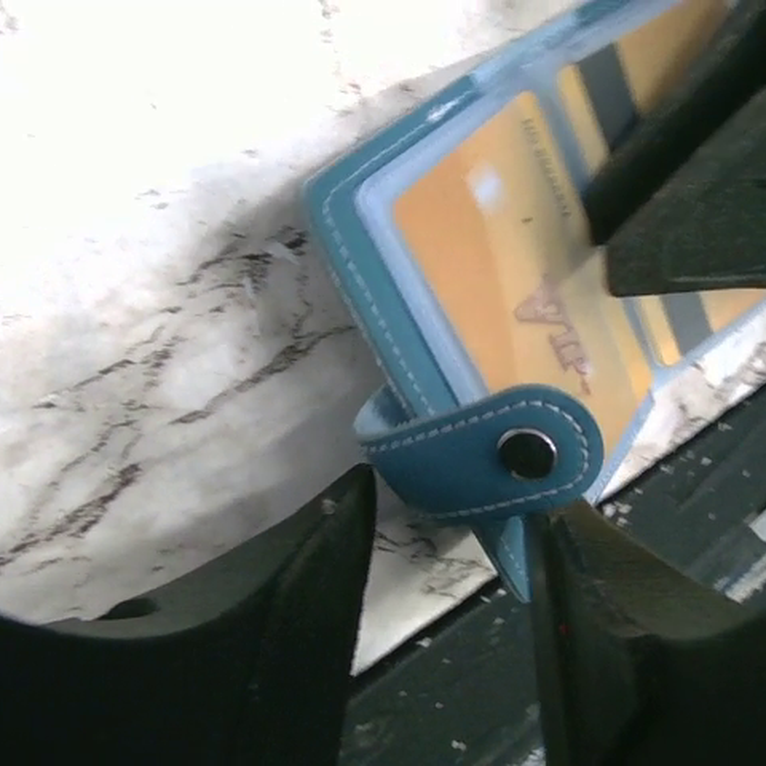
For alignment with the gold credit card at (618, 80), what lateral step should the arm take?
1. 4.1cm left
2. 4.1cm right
2. 4.1cm right

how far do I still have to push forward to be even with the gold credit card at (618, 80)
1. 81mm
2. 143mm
1. 81mm

